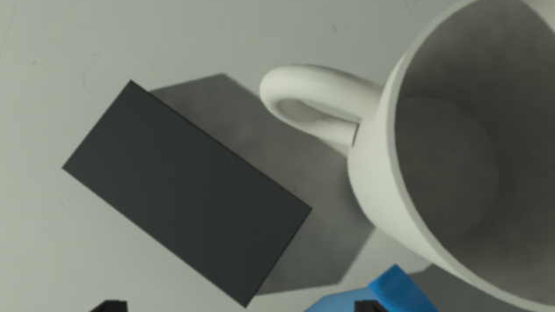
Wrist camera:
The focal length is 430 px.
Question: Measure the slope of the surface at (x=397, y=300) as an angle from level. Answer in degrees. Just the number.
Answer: 36

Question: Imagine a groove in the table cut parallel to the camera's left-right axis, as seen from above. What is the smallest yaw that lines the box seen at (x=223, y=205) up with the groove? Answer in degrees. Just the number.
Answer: 35

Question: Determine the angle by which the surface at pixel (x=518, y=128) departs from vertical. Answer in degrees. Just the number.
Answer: 3

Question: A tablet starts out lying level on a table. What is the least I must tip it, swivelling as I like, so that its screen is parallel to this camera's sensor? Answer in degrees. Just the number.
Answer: 6

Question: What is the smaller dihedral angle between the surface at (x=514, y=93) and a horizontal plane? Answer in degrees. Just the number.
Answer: 87

